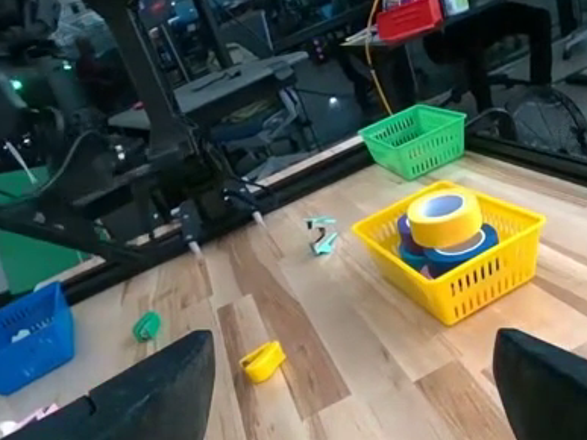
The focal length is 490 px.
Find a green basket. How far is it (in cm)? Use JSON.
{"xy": [416, 140], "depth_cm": 66.2}
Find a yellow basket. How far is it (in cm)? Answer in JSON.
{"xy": [452, 295], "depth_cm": 38.2}
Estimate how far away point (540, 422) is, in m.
0.089
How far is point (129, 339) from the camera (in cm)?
59.1
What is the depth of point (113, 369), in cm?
54.3
